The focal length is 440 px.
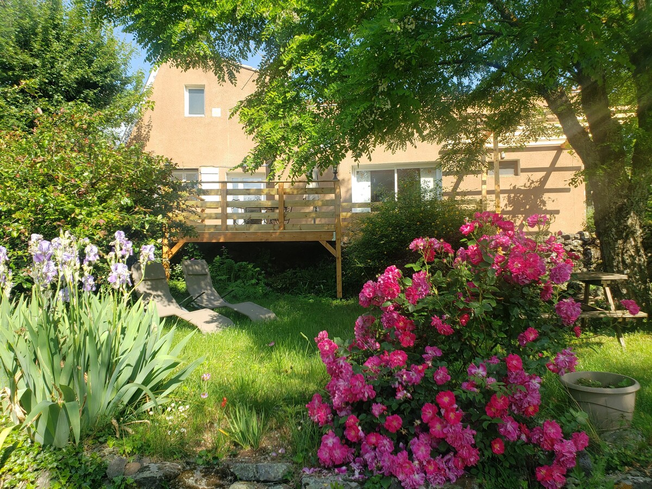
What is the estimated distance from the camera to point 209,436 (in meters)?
2.91

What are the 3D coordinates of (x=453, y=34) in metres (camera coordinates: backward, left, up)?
(-4.63, -1.35, 2.23)

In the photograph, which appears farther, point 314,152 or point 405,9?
point 314,152

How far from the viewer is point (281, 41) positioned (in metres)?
8.27

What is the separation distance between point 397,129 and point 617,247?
3.66 metres

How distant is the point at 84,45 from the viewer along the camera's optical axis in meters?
14.2

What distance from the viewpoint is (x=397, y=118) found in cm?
496

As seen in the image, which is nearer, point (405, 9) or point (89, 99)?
point (405, 9)

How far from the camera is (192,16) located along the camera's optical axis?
7.76 metres

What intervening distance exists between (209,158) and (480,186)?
8.87 m

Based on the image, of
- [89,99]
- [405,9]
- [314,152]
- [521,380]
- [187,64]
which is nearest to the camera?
[521,380]

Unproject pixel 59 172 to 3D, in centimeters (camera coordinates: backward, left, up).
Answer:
(-612, 374, 101)

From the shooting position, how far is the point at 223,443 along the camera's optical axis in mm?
2805

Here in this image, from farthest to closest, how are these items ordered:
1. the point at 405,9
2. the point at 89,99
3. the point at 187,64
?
1. the point at 89,99
2. the point at 187,64
3. the point at 405,9

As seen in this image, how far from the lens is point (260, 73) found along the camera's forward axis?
9.93m

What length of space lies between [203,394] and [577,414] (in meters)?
2.47

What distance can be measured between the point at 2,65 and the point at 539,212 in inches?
658

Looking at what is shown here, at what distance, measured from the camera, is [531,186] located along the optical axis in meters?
13.0

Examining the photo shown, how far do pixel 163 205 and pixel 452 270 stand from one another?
18.7 feet

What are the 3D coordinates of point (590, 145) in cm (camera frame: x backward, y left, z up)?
(-650, -395, 148)

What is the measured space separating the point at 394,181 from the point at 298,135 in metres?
8.42

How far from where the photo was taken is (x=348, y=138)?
17.3 ft

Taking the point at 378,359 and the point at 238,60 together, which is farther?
the point at 238,60
